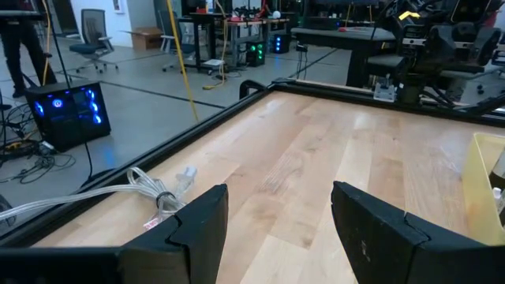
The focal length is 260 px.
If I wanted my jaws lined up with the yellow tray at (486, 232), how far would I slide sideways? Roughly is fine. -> Right: 22 centimetres
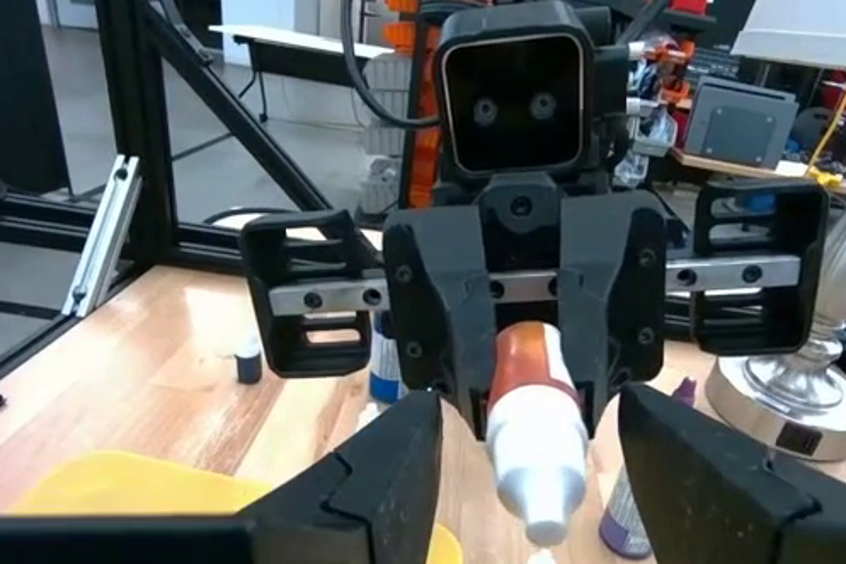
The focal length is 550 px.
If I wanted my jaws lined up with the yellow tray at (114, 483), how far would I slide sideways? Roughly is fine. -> Left: 18 centimetres
